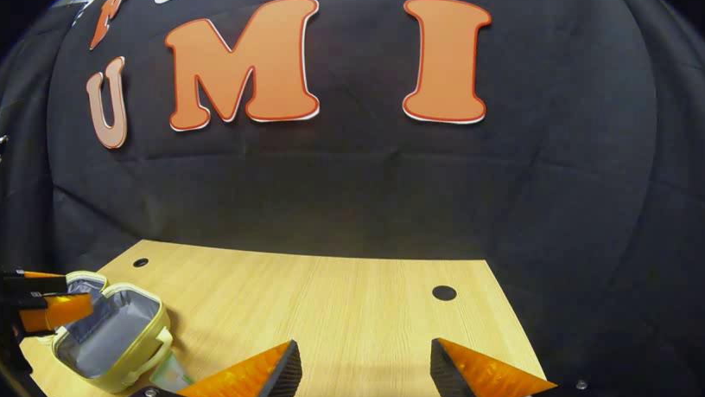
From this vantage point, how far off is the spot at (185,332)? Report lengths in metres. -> Its depth is about 0.402 m.
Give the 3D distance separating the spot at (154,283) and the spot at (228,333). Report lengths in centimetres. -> Just about 30.9 cm.
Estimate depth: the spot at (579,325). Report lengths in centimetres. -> Close to 47.6 cm.
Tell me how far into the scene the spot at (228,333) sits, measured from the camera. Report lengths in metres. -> It's 0.417 m away.
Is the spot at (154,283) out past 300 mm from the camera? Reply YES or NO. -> YES
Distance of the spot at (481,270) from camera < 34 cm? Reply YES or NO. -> NO
